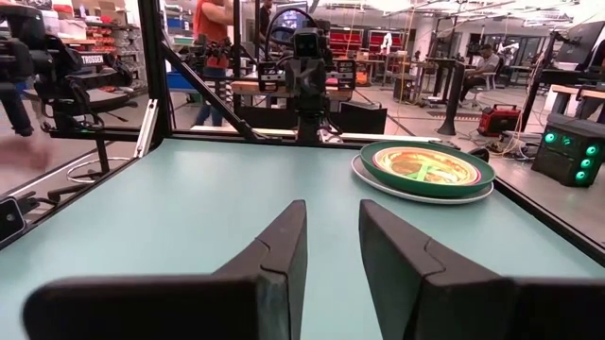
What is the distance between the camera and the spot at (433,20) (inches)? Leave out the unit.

158

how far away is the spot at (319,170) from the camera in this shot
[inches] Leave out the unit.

25

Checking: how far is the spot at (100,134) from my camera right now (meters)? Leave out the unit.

0.70

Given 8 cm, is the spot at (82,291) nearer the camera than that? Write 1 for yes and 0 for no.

1

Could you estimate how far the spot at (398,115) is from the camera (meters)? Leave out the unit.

3.93

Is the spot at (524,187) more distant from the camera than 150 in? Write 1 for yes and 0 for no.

0

